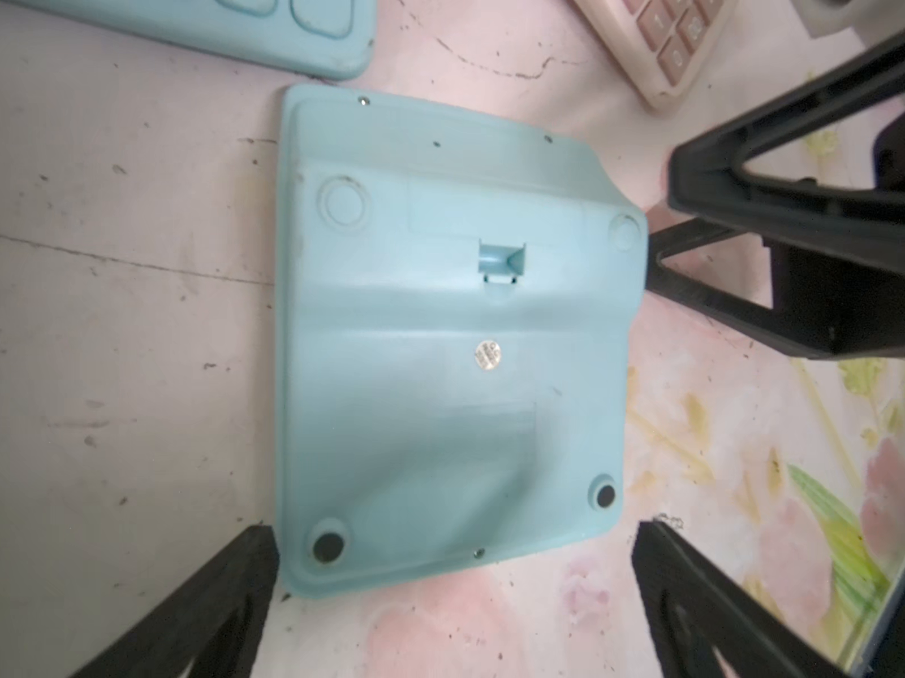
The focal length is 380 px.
Align with the blue calculator located at (306, 36): left or right?
left
Quick one: in the hand's frame, is the blue calculator located at (306, 36) up or down from the tool line, and how far?
up by 4.3 inches
